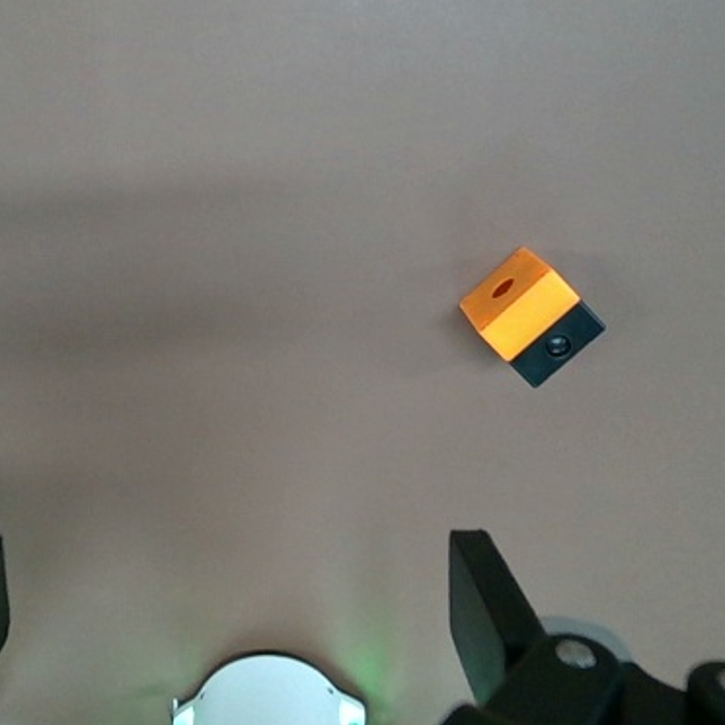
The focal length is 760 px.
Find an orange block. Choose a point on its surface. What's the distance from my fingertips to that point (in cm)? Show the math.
Where the fingertips would meet: at (228, 542), depth ≈ 16.4 cm
Orange block: at (521, 299), depth ≈ 55.4 cm
Forward = object depth − fingertip depth = 55.4 − 16.4 = 39.0 cm
Right of the fingertips ≈ 19.0 cm
Down from the fingertips ≈ -3.7 cm
Distance = √(forward² + right² + down²) = √(39.0² + 19.0² + (-3.7)²) = 43.5 cm
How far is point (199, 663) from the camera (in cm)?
73.8
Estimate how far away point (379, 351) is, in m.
0.647
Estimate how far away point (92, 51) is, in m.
0.584
